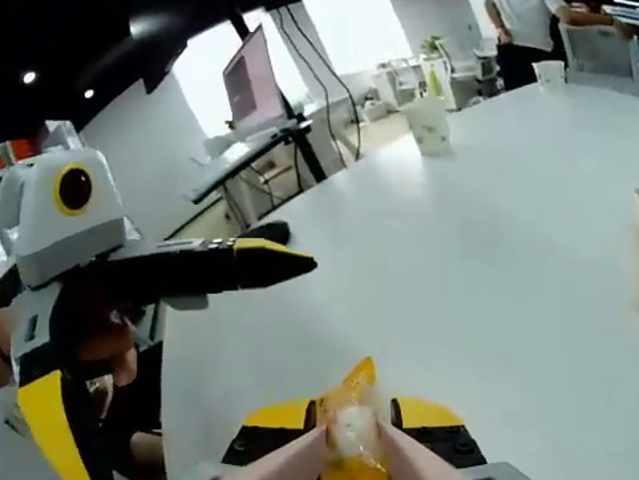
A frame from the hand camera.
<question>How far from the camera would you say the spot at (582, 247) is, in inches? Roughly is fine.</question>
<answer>It's roughly 6 inches from the lens.</answer>
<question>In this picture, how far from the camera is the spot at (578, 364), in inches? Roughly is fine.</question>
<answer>The depth is 4 inches.</answer>
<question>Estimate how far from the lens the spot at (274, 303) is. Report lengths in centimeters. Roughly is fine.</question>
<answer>About 28 centimeters.</answer>
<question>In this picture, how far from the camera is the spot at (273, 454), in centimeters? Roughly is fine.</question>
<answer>It's 6 centimeters away.</answer>
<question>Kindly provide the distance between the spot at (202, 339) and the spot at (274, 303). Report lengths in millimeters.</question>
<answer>I get 102 millimeters.</answer>
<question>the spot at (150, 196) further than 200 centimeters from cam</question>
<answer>yes</answer>
